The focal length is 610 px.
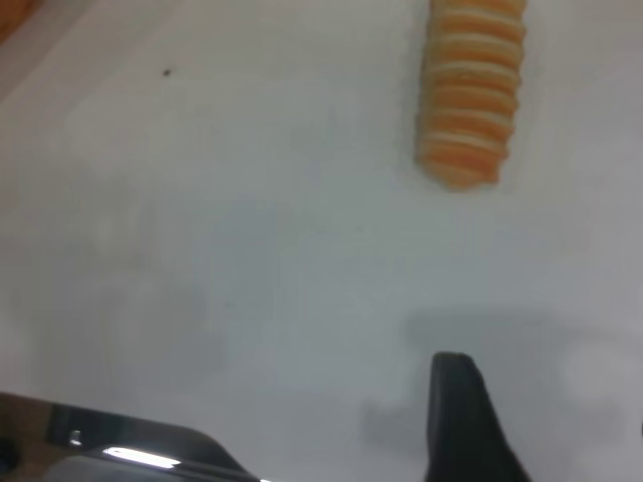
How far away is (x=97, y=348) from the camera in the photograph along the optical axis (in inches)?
16.66

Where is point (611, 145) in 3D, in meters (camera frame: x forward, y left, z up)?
(0.407, -0.195, 0.067)

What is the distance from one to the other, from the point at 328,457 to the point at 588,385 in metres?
0.17

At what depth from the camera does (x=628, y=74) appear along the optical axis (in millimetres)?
412

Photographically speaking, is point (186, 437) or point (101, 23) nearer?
point (186, 437)

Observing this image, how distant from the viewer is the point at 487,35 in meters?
0.38

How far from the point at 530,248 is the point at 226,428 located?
234 millimetres

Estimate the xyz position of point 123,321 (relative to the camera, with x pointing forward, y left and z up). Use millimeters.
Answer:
(424, 133, -53)

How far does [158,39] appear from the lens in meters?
0.45

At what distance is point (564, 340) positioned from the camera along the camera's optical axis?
394 millimetres

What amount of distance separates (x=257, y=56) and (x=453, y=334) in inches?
9.34

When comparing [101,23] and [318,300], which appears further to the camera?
[101,23]

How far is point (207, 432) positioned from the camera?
1.343 ft

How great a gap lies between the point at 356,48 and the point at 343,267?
0.510 ft

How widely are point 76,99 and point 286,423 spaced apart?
0.28 m

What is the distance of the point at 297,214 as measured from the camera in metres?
0.42

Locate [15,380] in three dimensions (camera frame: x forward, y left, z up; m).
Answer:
(0.426, 0.208, -0.093)

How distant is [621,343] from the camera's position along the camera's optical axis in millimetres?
391

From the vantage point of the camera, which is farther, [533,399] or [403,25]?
[403,25]

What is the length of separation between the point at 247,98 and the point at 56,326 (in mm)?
208

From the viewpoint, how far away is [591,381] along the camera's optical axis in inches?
15.34
